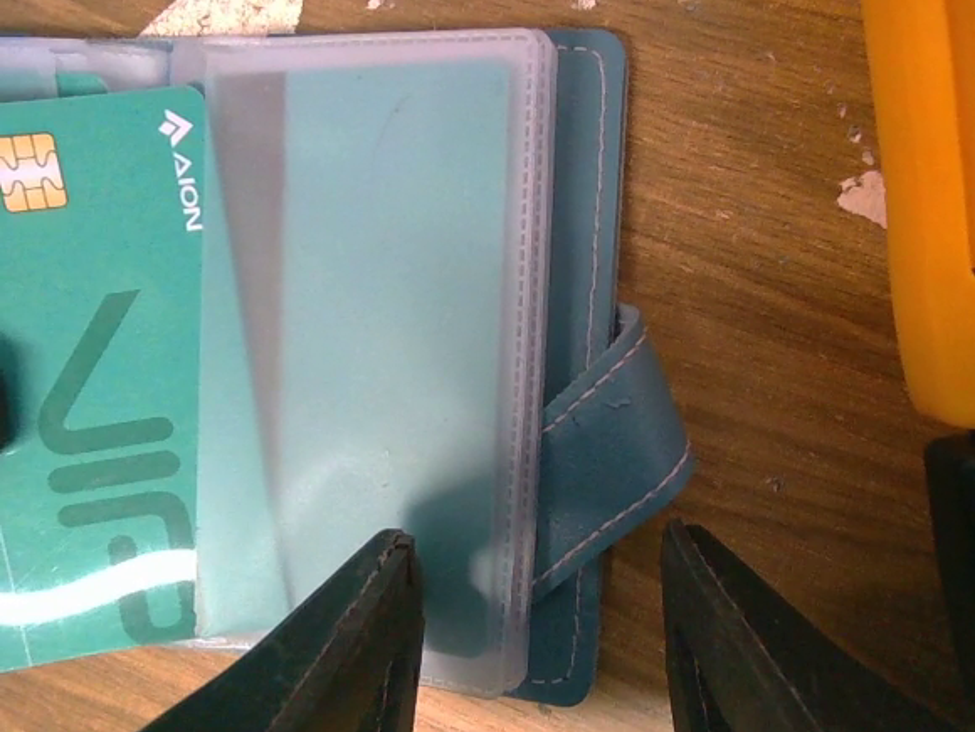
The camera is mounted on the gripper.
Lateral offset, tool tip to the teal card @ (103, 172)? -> 2.7 in to the left
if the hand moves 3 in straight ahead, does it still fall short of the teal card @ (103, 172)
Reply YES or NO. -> NO
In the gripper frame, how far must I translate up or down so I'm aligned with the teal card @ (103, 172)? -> 2.0 in up
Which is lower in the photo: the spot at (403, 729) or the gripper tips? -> the spot at (403, 729)
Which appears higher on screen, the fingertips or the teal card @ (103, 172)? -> the teal card @ (103, 172)
